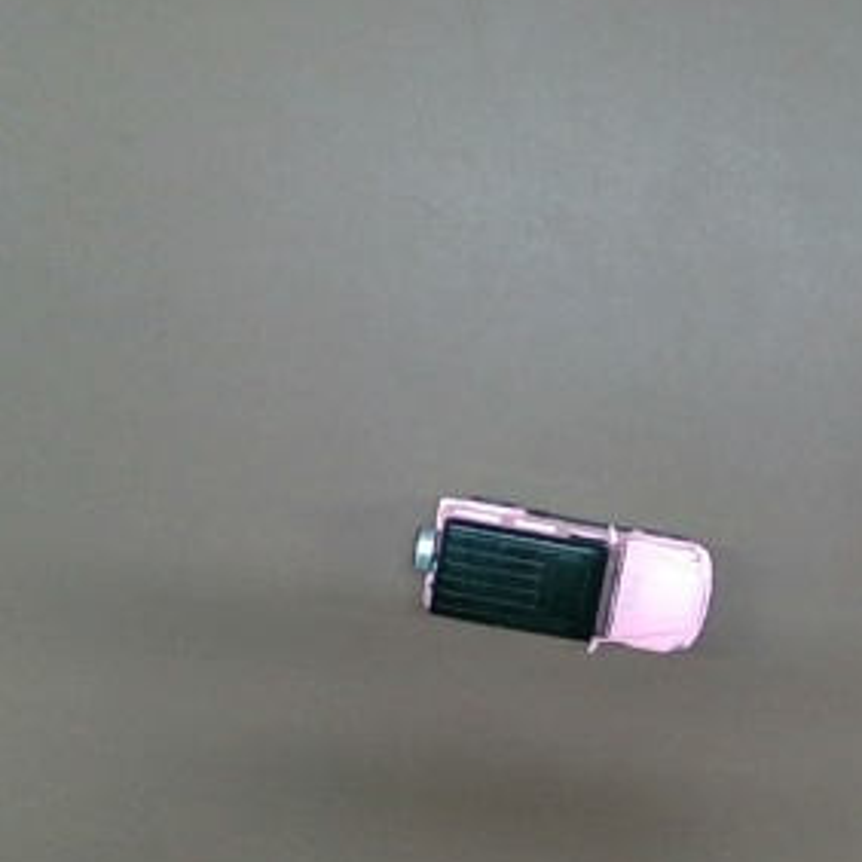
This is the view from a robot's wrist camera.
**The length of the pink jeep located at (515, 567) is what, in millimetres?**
My estimate is 129 millimetres.

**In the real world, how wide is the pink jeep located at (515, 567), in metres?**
Close to 0.050 metres.

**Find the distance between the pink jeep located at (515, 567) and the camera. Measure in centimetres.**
Approximately 49.9 centimetres.

